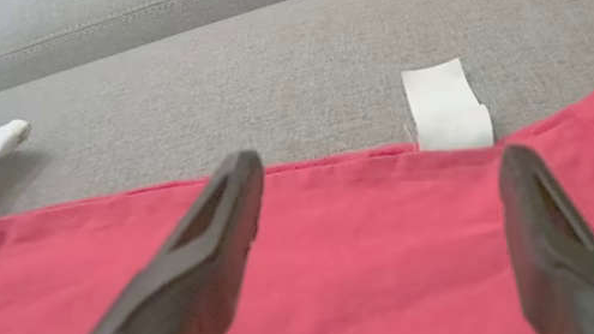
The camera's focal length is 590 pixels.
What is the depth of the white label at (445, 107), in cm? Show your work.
Real size ≈ 2.6 cm
Edge pixels: (412, 116), (479, 100)
Apparent size = √((479 − 412)² + (116 − 100)²) = 69 px
Depth = focal length × real size / apparent size = 590 × 2.6 / 69 = 22.2 cm
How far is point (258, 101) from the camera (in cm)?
27.2
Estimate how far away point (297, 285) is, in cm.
18.2
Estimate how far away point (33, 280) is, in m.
0.215
